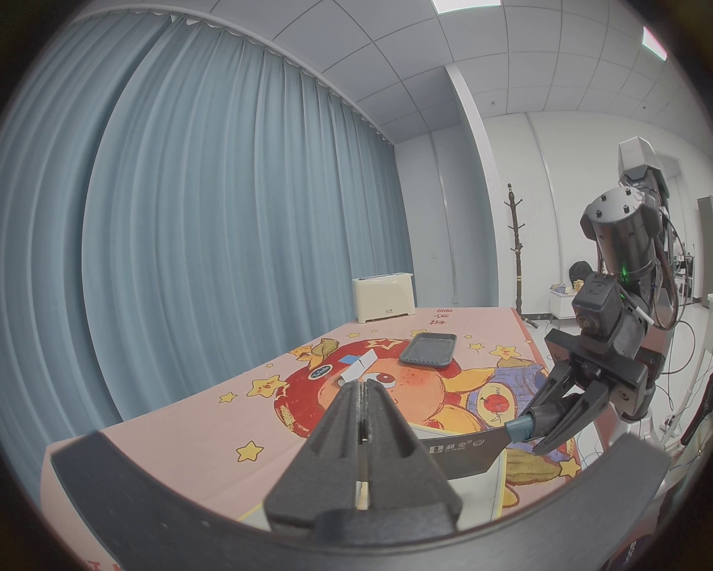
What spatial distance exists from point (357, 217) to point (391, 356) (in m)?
1.512

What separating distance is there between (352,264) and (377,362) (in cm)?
127.2

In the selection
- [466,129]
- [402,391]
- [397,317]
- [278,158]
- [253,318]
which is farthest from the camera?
[466,129]

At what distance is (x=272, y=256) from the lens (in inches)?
40.84

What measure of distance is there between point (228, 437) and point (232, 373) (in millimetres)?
750

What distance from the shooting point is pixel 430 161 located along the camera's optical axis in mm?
2508

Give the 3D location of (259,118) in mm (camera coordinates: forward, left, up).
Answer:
(882, 597, 1029)

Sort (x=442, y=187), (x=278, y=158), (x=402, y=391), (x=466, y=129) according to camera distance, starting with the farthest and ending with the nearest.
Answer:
1. (x=442, y=187)
2. (x=466, y=129)
3. (x=278, y=158)
4. (x=402, y=391)

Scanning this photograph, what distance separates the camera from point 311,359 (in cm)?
45.4

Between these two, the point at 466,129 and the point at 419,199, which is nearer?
the point at 466,129

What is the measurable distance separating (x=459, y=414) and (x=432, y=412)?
38 mm

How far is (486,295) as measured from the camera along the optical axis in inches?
93.59

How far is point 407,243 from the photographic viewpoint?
282.7 centimetres

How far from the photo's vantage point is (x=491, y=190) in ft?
4.207

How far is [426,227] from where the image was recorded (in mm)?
2733

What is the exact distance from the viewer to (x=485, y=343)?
39.5cm

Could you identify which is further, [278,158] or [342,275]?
[342,275]

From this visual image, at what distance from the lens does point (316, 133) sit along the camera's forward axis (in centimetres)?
130.6

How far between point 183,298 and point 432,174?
124.55 inches

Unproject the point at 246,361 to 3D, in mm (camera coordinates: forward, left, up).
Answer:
(848, 544, -381)

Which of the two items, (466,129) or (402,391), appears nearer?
(402,391)

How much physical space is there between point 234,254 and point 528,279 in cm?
295.0

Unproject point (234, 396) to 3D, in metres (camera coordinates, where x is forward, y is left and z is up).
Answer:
(0.304, 0.235, -0.217)
